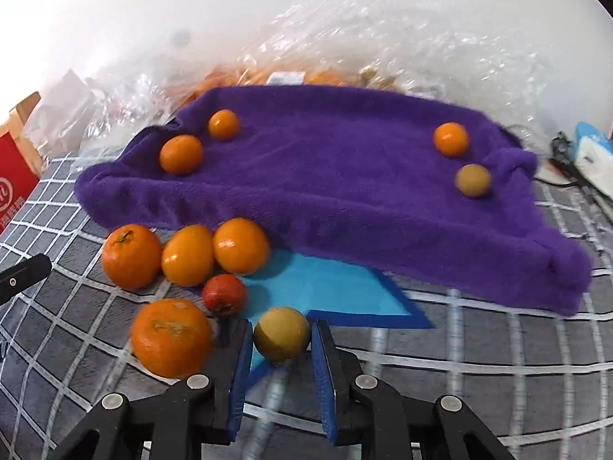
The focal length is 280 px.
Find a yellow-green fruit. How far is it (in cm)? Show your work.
Location: (282, 332)
Endpoints: (271, 308), (291, 358)
Apparent size = √((291 - 271)² + (358 - 308)²) = 54 px
Physical size ≈ 2.2 cm
Depth = focal length · physical size / apparent size = 280 · 2.2 / 54 = 11.4 cm
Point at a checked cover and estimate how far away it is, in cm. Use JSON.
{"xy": [482, 380], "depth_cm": 10.4}
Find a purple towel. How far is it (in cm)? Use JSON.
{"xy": [344, 173], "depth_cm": 20.8}
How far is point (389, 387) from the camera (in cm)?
7.2
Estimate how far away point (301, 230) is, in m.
0.155
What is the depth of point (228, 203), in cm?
16.0
